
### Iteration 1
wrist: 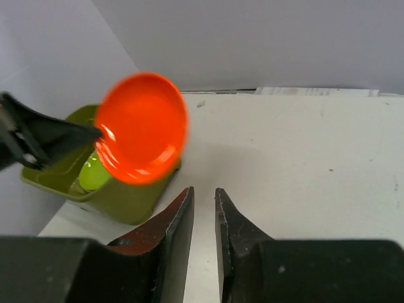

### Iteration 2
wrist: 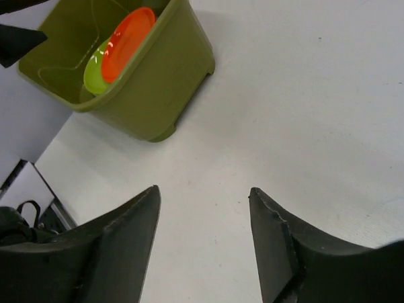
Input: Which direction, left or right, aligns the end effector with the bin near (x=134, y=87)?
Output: left
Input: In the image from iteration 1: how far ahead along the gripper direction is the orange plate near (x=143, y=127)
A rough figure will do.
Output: 185 mm
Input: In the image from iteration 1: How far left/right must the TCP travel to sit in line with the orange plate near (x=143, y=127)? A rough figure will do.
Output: 94 mm left
